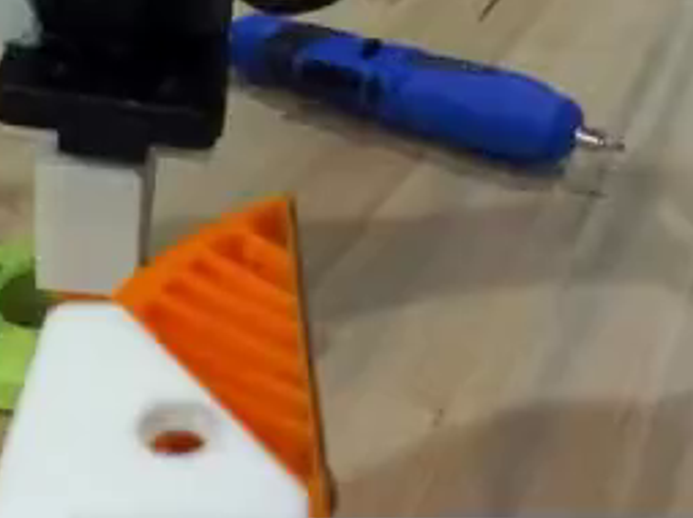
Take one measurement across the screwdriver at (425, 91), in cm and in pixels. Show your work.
Real size: about 4.3 cm
Endpoints: (415, 133), (435, 54)
Apparent size = sqrt((435 - 415)^2 + (133 - 54)^2) = 81 px
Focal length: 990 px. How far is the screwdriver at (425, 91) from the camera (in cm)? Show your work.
Depth = focal length * real size / apparent size = 990 * 4.3 / 81 = 52.6 cm
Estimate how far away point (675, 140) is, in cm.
55.5
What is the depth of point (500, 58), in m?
0.626
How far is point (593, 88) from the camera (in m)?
0.602
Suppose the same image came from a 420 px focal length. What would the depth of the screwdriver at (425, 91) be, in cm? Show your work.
Depth = focal length * real size / apparent size = 420 * 4.3 / 81 = 22.3 cm
